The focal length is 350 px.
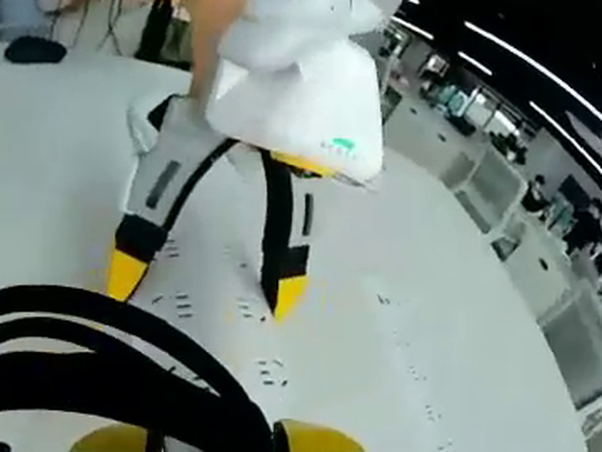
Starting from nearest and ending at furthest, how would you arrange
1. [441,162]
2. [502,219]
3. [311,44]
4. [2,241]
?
[311,44], [2,241], [502,219], [441,162]

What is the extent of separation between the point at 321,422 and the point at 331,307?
0.361 ft

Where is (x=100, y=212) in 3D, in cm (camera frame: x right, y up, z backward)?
(-15.2, 1.4, -24.0)

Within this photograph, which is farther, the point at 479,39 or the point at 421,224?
the point at 479,39

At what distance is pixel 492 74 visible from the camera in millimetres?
3853

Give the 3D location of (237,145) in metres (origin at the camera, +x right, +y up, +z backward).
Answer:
(-0.077, 0.103, -0.437)

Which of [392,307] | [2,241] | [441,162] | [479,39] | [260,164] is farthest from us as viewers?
[479,39]

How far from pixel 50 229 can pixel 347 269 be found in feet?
0.899

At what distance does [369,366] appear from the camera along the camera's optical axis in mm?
274

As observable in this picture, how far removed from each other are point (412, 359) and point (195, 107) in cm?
28.6

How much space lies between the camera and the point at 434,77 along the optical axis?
4.364 m

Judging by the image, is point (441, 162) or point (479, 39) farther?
point (479, 39)

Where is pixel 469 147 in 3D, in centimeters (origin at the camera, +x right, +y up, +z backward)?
(134.7, 63.5, -251.4)

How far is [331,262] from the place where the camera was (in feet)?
1.149

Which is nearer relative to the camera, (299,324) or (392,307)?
(299,324)

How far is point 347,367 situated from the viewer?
260mm

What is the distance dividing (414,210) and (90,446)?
600 mm

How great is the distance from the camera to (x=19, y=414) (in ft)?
0.369

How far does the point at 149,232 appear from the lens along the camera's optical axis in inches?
6.85

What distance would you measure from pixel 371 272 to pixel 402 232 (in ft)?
0.496

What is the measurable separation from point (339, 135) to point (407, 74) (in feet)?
16.979

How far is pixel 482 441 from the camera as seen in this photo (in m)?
0.285

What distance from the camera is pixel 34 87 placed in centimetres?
31.6
